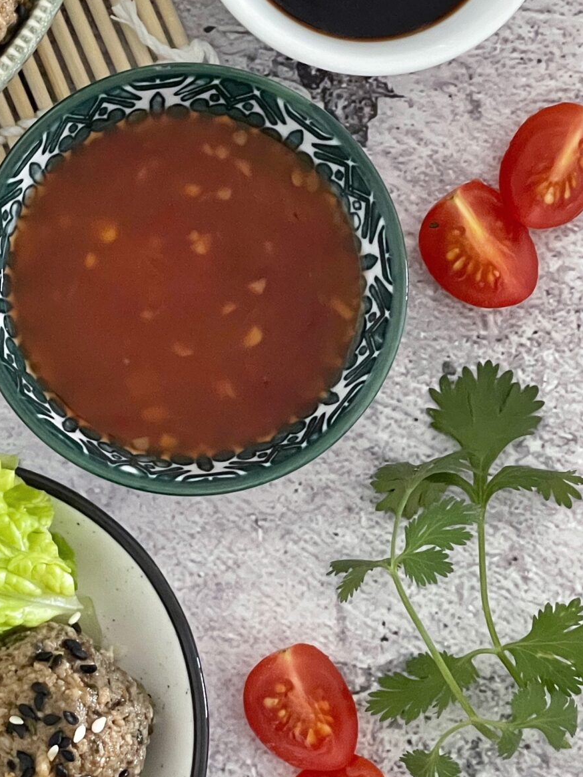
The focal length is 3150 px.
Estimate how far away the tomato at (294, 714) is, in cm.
62.6
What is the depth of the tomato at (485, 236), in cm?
61.1
